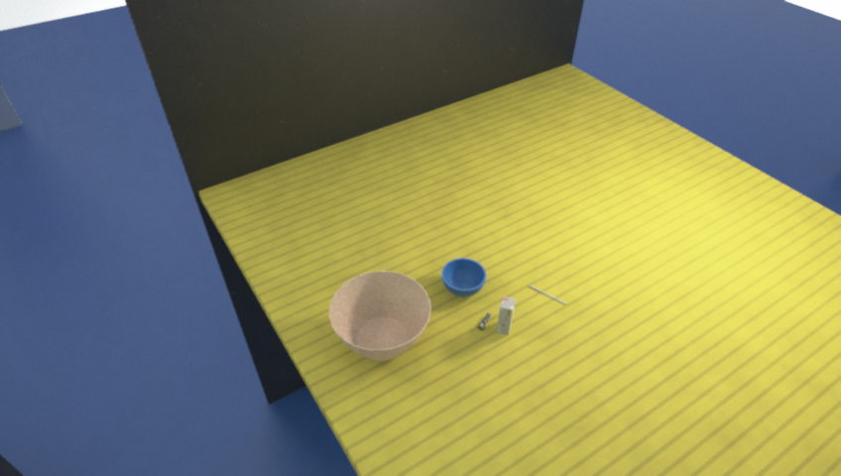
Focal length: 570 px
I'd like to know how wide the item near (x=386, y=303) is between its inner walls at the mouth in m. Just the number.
0.17
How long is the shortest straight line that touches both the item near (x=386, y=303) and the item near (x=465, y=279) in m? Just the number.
0.07
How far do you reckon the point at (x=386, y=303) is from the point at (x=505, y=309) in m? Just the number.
0.22
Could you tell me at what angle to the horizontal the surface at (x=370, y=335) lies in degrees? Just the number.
0
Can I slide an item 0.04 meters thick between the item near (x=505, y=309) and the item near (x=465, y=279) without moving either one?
Yes
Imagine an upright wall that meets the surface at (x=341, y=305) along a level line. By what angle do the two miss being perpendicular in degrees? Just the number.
69
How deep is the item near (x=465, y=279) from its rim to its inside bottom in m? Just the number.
0.04
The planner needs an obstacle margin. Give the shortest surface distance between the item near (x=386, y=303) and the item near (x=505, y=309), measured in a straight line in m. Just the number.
0.12
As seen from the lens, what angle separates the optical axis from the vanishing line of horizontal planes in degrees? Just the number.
44
